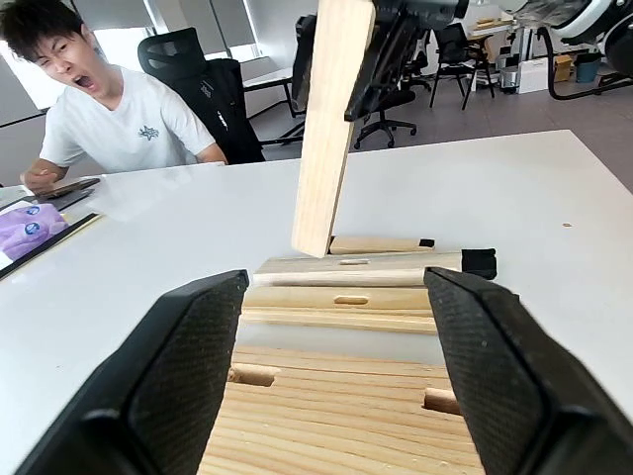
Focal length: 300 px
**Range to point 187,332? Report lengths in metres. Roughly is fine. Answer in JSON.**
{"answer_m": 0.06}

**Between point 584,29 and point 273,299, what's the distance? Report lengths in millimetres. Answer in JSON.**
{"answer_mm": 358}

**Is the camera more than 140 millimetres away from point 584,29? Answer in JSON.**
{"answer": true}

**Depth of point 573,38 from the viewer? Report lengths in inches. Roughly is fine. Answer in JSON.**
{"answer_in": 10}

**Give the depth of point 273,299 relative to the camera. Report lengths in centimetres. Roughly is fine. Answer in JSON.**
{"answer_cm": 28}

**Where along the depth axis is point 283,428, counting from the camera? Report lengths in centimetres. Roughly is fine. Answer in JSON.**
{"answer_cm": 18}

